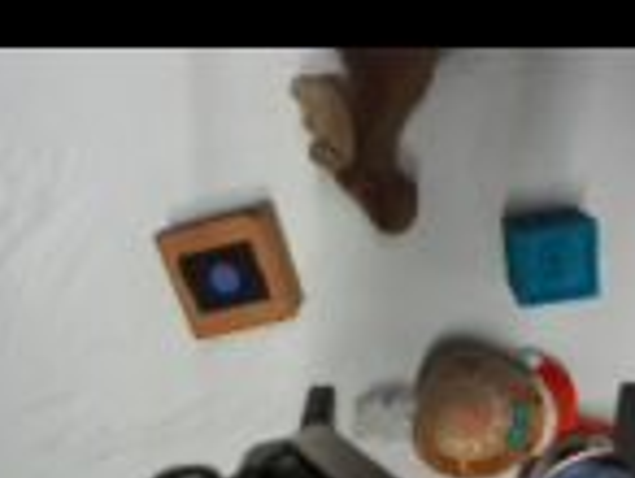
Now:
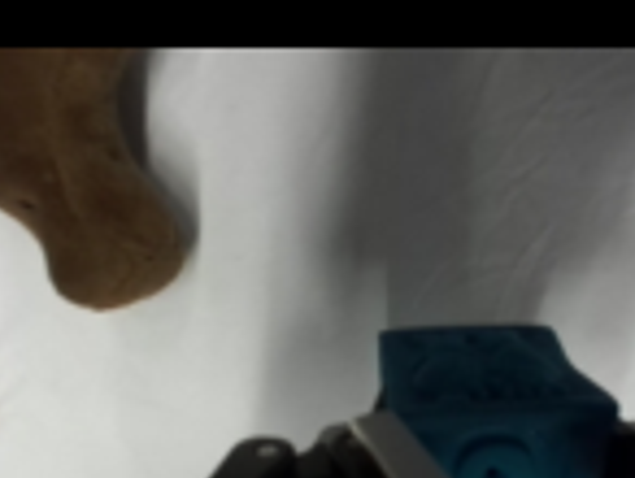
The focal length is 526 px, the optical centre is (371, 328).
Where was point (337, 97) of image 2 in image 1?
[486, 131]
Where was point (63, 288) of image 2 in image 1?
[381, 226]
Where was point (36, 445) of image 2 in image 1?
[326, 315]
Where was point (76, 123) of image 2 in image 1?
[388, 155]
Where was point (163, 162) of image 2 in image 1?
[401, 167]
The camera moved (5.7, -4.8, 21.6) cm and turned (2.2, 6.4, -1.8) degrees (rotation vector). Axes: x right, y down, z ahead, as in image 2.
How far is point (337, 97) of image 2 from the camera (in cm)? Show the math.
In image 1: (486, 131)
Lens distortion: small
Without the rotation = (486, 131) rotated by (-2.2, -6.4, 1.8) degrees = (430, 160)
Parallax in x = 430 - 337 = 93 px
Pixels from centre = 430 - 371 = 59 px
Depth = (focal length * move right - pixels from centre * move ahead) / parallax = (526 * 5.7 - 59 * 21.6) / 93 = (2998.2 - 1274.4) / 93 = 1723.8 / 93 = 18.5 cm
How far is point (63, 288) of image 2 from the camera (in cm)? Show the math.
In image 1: (381, 226)
Lens distortion: small
Without the rotation = (381, 226) rotated by (-2.2, -6.4, 1.8) degrees = (325, 246)
Parallax in x = 325 - 63 = 262 px
Pixels from centre = 325 - 371 = -46 px
Depth = (focal length * move right - pixels from centre * move ahead) / parallax = (526 * 5.7 - (-46) * 21.6) / 262 = (2998.2 - (-993.6)) / 262 = 3991.8 / 262 = 15.2 cm
